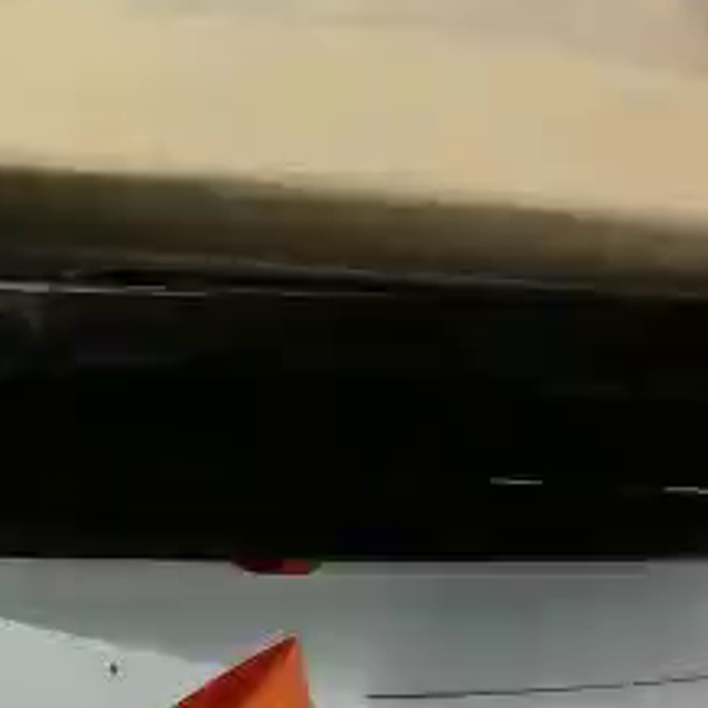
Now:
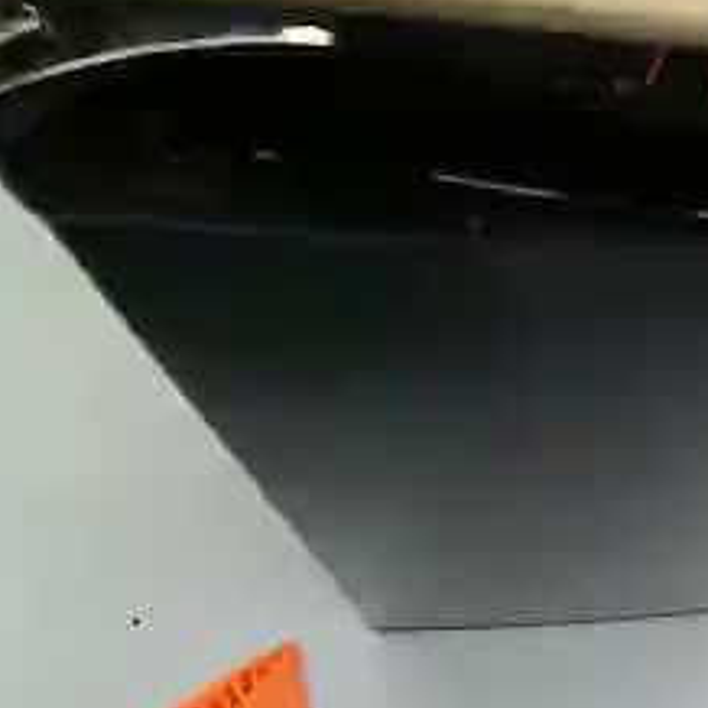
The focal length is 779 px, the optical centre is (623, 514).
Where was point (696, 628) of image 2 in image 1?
out of view
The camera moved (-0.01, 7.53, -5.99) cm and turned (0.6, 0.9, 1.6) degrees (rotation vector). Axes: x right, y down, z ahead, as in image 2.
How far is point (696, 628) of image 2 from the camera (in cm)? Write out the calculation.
In image 1: out of view, so can't triangulate
Depth by eye ≈ 100.1 cm
